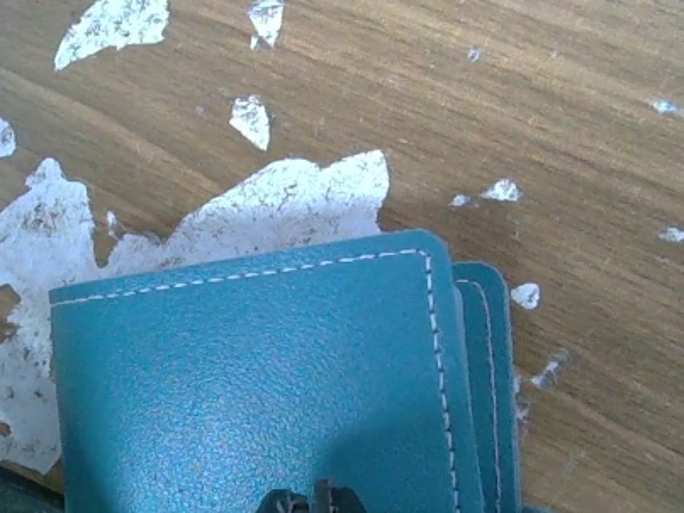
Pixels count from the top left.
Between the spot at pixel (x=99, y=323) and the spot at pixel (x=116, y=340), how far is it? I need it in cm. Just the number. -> 0.4
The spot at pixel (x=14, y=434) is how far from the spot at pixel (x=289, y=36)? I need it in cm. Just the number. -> 9.7
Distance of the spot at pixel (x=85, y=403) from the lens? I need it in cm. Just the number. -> 10.8
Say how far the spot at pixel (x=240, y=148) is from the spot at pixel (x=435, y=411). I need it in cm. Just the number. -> 6.1
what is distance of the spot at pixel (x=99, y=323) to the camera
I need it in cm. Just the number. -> 10.7
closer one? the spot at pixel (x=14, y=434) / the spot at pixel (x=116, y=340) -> spot at pixel (x=116, y=340)
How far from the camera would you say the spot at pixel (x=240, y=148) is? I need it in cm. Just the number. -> 12.5
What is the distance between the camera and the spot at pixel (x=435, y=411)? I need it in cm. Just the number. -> 9.7
